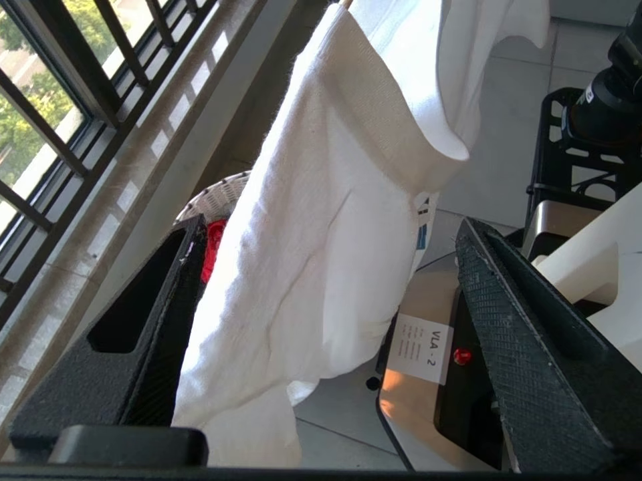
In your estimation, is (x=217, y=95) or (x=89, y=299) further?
(x=217, y=95)

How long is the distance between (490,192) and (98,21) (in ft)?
3.228

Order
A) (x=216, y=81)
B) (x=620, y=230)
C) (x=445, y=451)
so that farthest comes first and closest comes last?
(x=216, y=81), (x=445, y=451), (x=620, y=230)

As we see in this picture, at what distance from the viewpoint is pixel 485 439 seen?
2.243 ft

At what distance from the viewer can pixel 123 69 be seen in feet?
3.051

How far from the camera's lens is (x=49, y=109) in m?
0.814

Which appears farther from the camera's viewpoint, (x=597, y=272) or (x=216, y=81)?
(x=216, y=81)

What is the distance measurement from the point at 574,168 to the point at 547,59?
2.958 ft

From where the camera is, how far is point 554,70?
1.338 m

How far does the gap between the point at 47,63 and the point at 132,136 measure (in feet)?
0.671

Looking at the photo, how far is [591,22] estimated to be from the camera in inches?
55.49

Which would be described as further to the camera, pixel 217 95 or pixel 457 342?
pixel 217 95

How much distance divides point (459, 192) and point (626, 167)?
0.514 meters

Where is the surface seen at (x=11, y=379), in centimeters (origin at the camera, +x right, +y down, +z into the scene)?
(-52.9, 23.7, 69.8)

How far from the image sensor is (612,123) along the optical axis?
607 millimetres

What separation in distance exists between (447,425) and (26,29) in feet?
3.163

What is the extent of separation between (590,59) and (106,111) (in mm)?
1371

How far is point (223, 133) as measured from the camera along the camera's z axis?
1160mm

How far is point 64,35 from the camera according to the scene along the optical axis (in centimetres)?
73.0

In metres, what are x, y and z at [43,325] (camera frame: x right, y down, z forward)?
(-0.499, 0.153, 0.741)

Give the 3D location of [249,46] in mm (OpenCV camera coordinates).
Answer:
(-201, -537, 1191)

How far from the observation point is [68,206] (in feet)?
2.609

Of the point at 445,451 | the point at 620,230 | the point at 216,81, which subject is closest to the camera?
the point at 620,230
